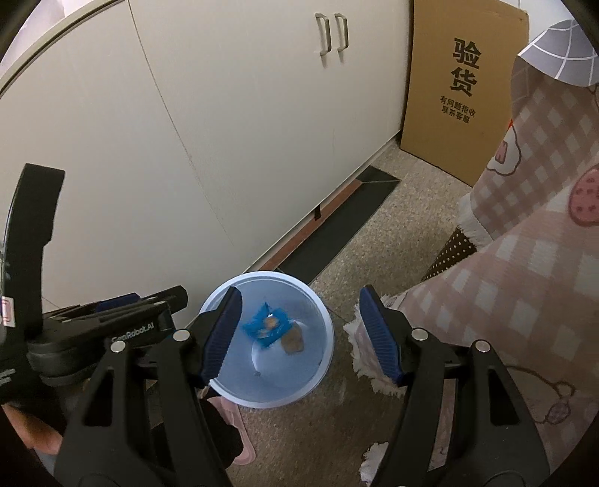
In camera coordinates, the spot at (x=427, y=142) has a depth of eighty-six centimetres.
Along the camera's viewing axis, the spot at (x=283, y=154) is fifty centimetres out.
The distance from the spot at (x=393, y=226) to the spot at (x=170, y=57) is seventy-seven centimetres.
